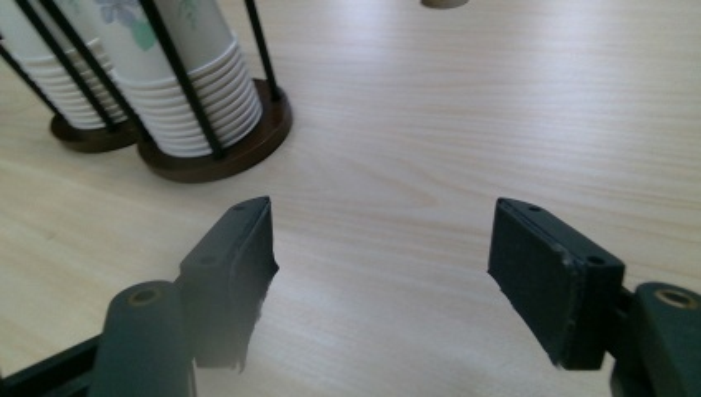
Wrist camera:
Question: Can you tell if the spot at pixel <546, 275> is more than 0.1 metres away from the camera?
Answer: No.

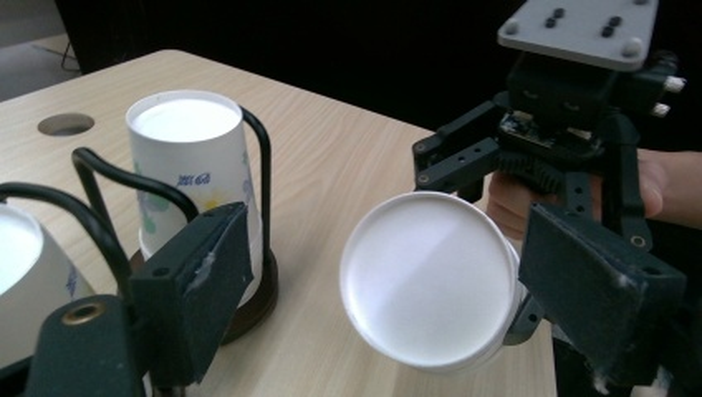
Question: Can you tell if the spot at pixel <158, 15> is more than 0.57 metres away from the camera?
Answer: Yes.

